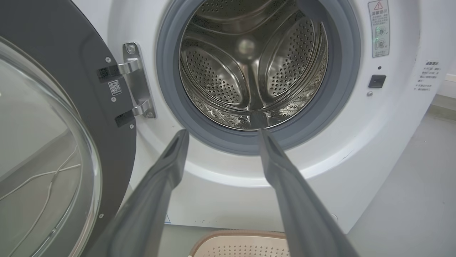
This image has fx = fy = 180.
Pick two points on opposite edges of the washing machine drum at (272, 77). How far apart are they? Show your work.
Real span ≈ 33.2 cm
Endpoints: (159, 77), (355, 77)
Span in the image = 355 - 159 = 196 px
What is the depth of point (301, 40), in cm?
60.2
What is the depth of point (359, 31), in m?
0.25
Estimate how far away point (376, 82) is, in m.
0.28
